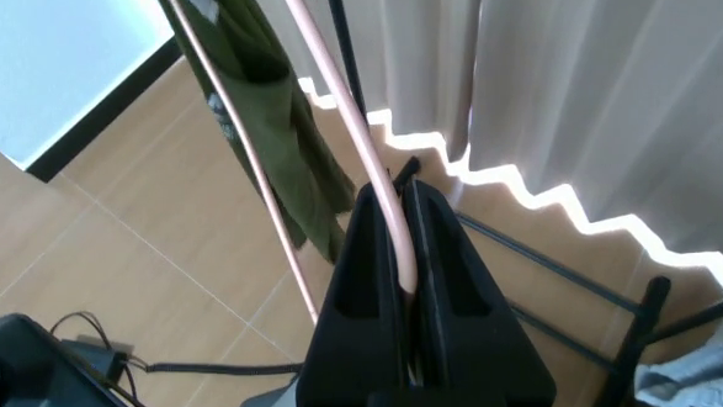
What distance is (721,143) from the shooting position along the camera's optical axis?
2.472 ft

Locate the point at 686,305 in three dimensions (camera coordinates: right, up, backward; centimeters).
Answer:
(80.3, -25.2, -96.5)

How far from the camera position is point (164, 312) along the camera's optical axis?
1.23m

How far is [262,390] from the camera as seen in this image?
42.50 inches

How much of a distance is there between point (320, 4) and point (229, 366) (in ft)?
3.20

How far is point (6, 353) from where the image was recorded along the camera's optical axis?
399mm

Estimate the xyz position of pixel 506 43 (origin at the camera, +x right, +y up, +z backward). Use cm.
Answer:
(28.6, 31.4, -78.8)

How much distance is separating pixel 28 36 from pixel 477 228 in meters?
1.68

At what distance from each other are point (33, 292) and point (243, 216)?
29.59 inches

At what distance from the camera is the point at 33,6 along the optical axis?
1.41m

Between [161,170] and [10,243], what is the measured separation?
59.3 centimetres

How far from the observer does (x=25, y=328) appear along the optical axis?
41.8cm

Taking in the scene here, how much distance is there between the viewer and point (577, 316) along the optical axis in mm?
1015

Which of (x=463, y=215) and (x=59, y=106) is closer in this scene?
(x=463, y=215)

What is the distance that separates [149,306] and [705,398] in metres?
1.33

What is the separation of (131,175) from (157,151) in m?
0.13

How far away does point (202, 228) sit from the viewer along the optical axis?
133.5 centimetres

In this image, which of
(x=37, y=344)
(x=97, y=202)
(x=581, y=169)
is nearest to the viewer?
(x=37, y=344)

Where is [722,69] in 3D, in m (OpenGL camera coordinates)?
(0.584, 0.216, -0.636)

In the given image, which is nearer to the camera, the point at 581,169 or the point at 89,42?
the point at 581,169

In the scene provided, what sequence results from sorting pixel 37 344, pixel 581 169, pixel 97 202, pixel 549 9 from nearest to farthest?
1. pixel 37 344
2. pixel 549 9
3. pixel 581 169
4. pixel 97 202

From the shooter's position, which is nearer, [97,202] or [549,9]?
[549,9]

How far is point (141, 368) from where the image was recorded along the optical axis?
3.849 ft
